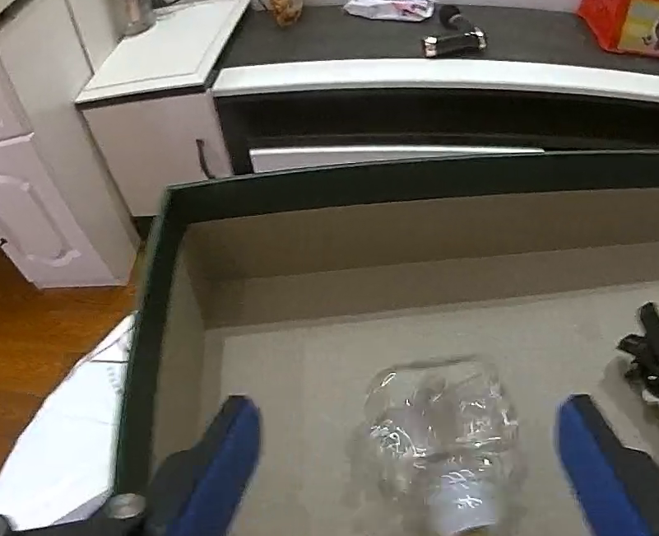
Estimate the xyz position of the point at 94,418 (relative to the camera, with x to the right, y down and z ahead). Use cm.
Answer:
(-9.6, 5.9, 18.2)

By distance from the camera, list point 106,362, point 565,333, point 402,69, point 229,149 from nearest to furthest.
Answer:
1. point 565,333
2. point 106,362
3. point 402,69
4. point 229,149

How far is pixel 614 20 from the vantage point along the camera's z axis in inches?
32.38

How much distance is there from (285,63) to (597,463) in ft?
3.063

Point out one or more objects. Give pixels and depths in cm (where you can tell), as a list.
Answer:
- white round table (45, 453): 17.4 cm
- low cabinet (482, 74): 82.7 cm
- clear glass jar (445, 453)
- dark green box (152, 255): 15.6 cm

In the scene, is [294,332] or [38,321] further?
[38,321]

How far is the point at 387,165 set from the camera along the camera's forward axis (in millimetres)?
170

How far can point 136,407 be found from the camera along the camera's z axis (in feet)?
0.431

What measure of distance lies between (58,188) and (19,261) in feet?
1.074

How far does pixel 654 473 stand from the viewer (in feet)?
0.242

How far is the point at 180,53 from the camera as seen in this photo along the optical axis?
0.927 metres

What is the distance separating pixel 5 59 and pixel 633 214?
0.894 meters

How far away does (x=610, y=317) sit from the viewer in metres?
0.180

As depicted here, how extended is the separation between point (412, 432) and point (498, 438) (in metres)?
0.026

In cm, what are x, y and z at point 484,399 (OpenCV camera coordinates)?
(4.7, 4.1, 14.6)

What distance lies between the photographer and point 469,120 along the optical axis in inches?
34.66

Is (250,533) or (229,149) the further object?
(229,149)

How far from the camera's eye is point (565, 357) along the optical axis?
173mm
